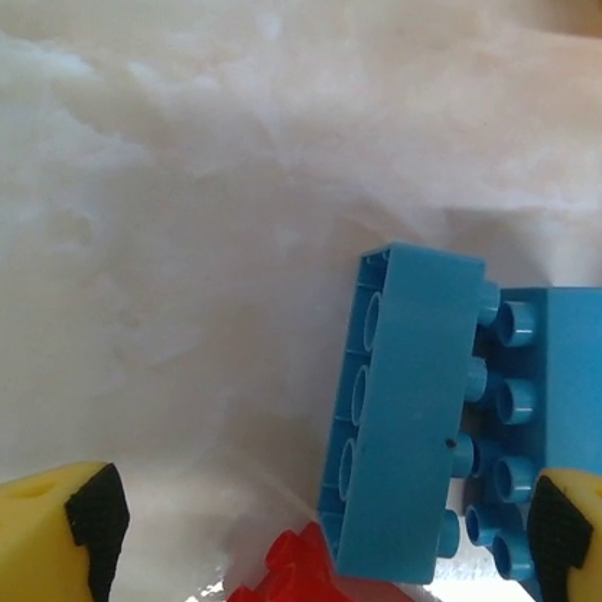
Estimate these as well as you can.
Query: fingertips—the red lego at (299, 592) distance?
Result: About 29mm
